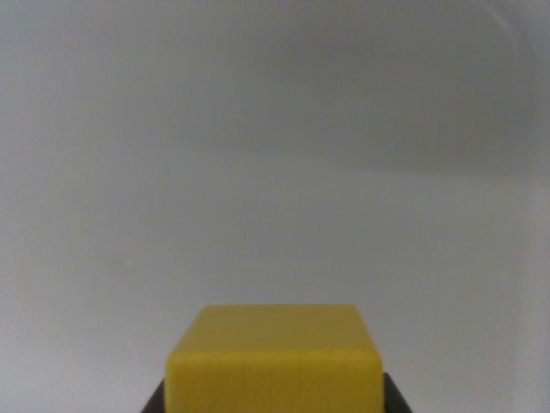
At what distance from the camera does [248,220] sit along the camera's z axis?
32.5 cm

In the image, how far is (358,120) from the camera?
1.042 feet

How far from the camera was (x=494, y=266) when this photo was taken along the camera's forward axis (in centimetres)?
31.9

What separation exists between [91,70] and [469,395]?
304 mm

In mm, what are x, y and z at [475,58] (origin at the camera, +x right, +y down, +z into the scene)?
(116, -91, 312)

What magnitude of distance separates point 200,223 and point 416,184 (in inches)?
5.29

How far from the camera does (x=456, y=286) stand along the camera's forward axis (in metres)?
0.321

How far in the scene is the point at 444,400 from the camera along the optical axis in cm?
32.5

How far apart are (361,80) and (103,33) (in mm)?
159

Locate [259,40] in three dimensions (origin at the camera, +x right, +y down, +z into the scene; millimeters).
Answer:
(-11, -104, 318)

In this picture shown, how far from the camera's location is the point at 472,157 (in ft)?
1.035

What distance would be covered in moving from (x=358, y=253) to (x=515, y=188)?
0.100 meters

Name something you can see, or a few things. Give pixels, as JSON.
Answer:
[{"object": "yellow cube", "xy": [275, 357]}]

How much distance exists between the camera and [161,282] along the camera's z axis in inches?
13.01

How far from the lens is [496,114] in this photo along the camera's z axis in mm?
313
